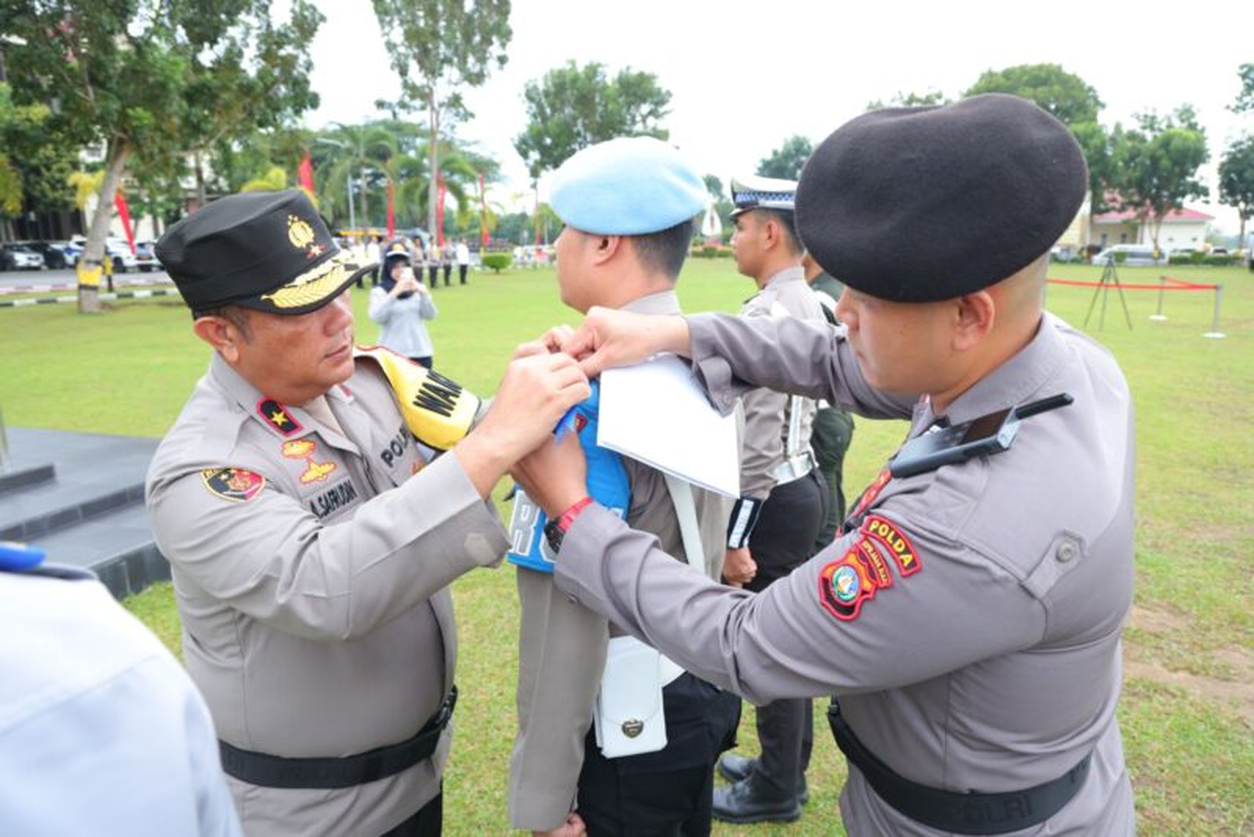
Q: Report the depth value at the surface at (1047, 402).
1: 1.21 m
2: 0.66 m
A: 1
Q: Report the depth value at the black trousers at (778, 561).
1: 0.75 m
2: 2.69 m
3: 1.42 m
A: 2
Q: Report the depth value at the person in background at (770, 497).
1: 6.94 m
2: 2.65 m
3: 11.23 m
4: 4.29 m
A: 2
